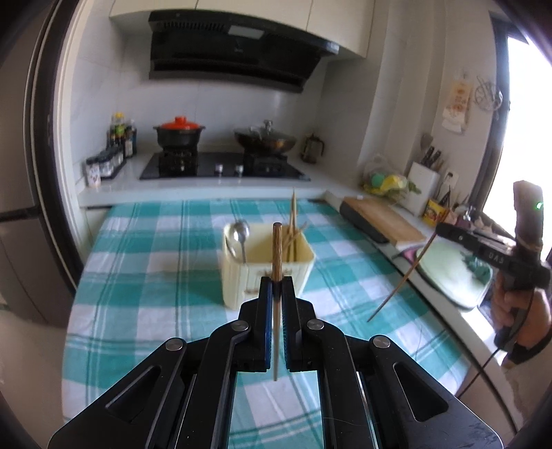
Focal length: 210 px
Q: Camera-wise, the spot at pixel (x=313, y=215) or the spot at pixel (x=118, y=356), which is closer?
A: the spot at pixel (x=118, y=356)
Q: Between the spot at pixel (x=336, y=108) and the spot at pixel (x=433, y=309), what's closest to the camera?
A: the spot at pixel (x=433, y=309)
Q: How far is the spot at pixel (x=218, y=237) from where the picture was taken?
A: 58.6 cm
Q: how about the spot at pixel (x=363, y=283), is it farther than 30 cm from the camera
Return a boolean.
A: true
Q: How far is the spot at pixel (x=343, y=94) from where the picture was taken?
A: 102.3 cm
